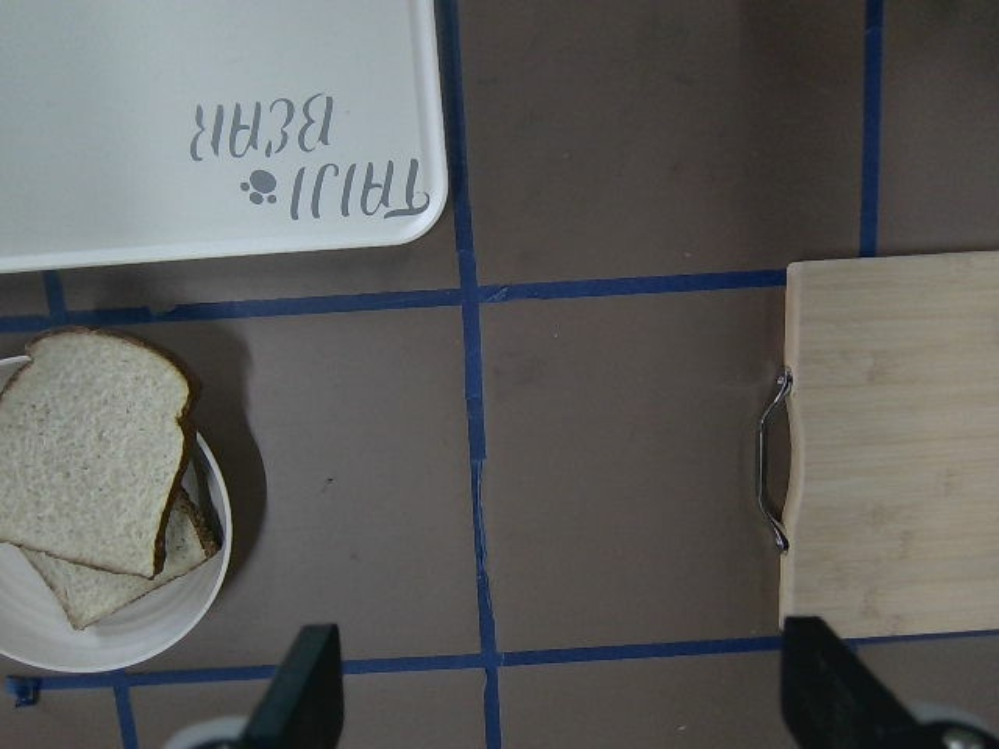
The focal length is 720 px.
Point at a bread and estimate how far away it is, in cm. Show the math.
Pixel: (95, 428)
Endpoints: (62, 558), (115, 335)
Span in pixels = √((115 - 62)² + (558 - 335)²) = 229 px
Physical span ≈ 13.4 cm
Depth = focal length · physical span / span in pixels = 720 · 13.4 / 229 = 42.1 cm
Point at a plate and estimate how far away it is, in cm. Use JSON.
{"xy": [39, 638], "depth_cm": 45.3}
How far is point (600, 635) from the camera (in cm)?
47.4
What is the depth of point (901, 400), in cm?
43.1
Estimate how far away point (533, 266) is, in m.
0.43
